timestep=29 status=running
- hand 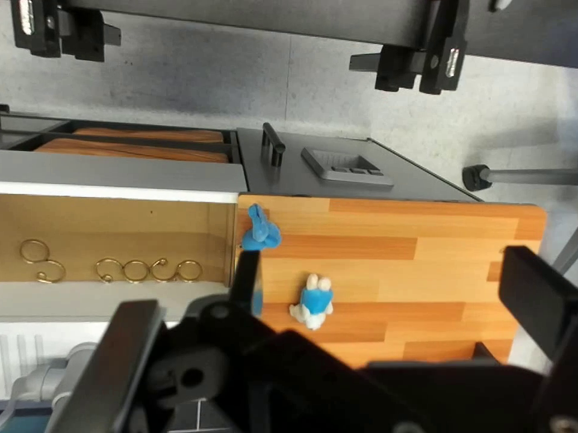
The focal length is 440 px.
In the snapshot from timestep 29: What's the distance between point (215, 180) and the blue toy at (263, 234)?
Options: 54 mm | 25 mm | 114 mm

114 mm

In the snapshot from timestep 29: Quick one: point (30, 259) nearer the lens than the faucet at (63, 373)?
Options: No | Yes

No

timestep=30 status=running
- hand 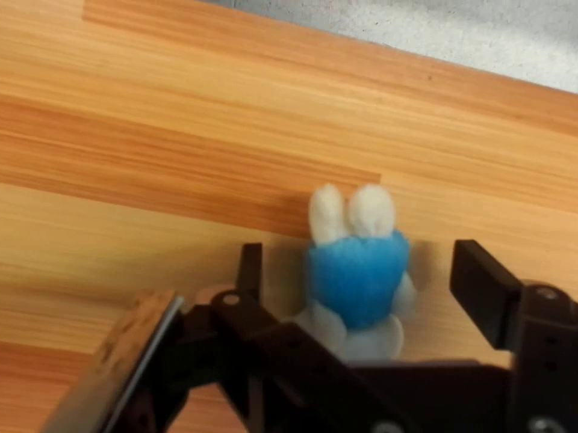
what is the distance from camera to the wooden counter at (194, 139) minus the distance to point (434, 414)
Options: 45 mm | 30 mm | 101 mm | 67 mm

101 mm

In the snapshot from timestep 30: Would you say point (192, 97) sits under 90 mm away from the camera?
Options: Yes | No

No

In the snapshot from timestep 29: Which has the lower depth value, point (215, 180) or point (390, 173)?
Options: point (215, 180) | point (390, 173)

point (215, 180)

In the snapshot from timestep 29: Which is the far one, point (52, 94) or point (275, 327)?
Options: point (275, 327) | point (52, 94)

point (52, 94)

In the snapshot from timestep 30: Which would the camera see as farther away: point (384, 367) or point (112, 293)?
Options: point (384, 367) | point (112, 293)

point (112, 293)

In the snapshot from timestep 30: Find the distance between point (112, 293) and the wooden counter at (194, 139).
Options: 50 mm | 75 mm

75 mm

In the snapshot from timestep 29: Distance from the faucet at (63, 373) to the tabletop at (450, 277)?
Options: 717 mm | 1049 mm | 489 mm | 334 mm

489 mm

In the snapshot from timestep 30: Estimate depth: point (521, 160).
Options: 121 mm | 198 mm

198 mm

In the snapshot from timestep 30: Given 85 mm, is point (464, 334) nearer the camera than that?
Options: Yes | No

No

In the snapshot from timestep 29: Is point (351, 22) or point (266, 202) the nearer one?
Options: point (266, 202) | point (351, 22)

point (351, 22)

